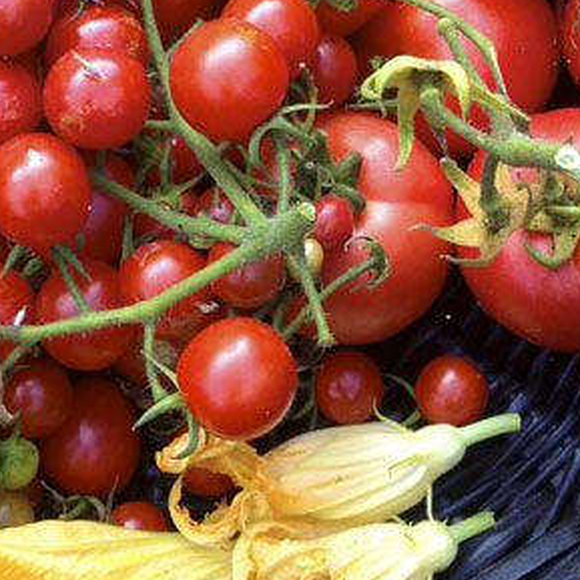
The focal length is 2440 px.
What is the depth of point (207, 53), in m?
0.65
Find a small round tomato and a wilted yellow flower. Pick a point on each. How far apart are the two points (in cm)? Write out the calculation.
Small round tomato: at (237, 378), depth ~ 63.1 cm
Wilted yellow flower: at (326, 474), depth ~ 68.4 cm
Gap across the image ~ 4.5 cm
Depth gap = 68.4 - 63.1 = 5.3 cm
Total distance = sqrt(gap across the image**2 + depth gap**2) = sqrt(4.5**2 + 5.3**2) = 7.0 cm
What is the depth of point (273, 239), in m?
0.63
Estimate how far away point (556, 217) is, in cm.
67.2
